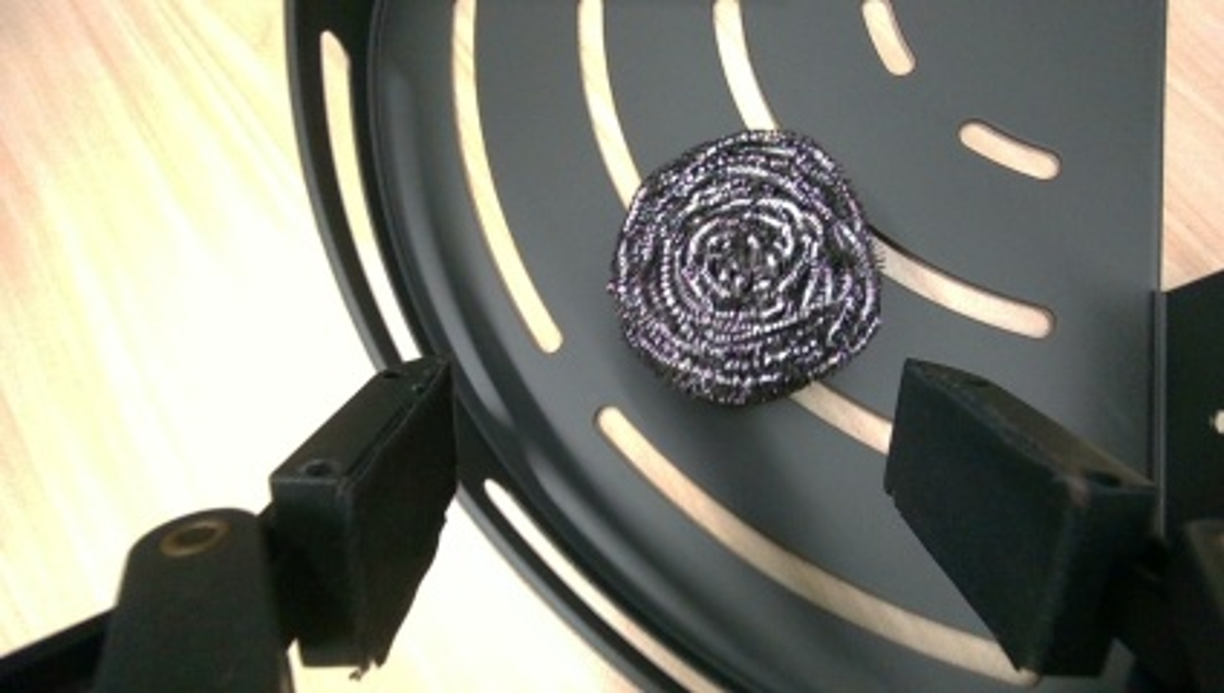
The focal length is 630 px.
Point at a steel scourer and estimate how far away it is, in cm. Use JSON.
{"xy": [746, 264], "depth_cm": 12.8}
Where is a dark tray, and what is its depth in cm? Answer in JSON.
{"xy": [1095, 88], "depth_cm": 15.8}
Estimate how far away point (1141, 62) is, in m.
0.158
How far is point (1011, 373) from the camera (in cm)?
15.3
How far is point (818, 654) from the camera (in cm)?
15.1
